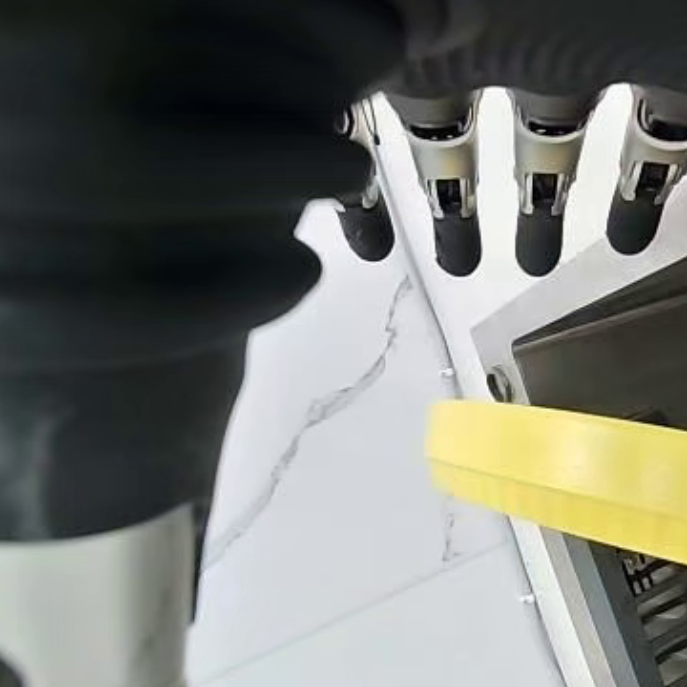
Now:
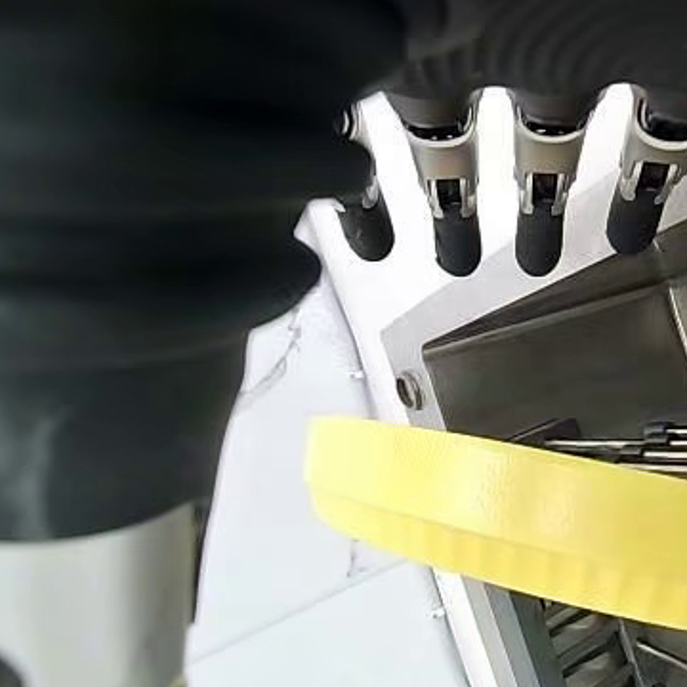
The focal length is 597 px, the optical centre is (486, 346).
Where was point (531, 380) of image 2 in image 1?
[618, 373]
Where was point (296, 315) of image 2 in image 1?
[389, 317]
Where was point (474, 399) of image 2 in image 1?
[562, 392]
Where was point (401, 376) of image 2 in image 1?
[492, 372]
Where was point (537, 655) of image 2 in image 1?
[629, 638]
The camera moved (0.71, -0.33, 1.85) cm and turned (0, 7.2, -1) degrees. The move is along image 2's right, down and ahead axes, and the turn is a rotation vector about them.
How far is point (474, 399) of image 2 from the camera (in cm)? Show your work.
In image 1: (562, 392)
Lens distortion: small
Without the rotation = (562, 392) rotated by (0, -7.2, 1) degrees = (486, 392)
Disparity in x = 486 - 474 = 12 px
Pixels from centre = 486 - 486 = 0 px
Depth = (focal length * move right - pixels from centre * move ahead) / disparity = (597 * 0.71 - 0 * 1.85) / 12 = (423.87 - 0) / 12 = 423.87 / 12 = 35.3 cm
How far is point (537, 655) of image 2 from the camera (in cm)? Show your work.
In image 1: (629, 638)
Lens distortion: small
Without the rotation = (629, 638) rotated by (0, -7.2, 1) degrees = (547, 634)
Disparity in y = 634 - 655 = -21 px
Pixels from centre = 634 - 346 = 288 px
Depth = (focal length * move down - pixels from centre * move ahead) / disparity = (597 * (-0.33) - 288 * 1.85) / (-21) = (-197.01 - 532.8) / (-21) = -729.81 / (-21) = 34.8 cm
